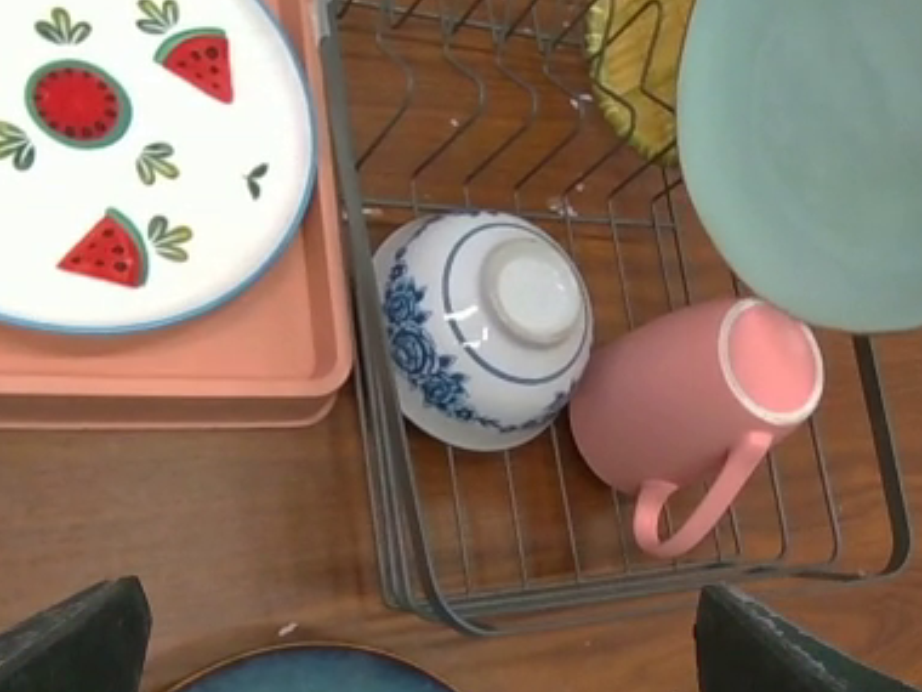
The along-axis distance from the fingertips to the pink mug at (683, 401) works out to 20.9 cm.
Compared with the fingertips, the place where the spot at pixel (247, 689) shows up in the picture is lower.
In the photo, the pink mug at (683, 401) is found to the right of the gripper.
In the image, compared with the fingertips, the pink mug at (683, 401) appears higher.
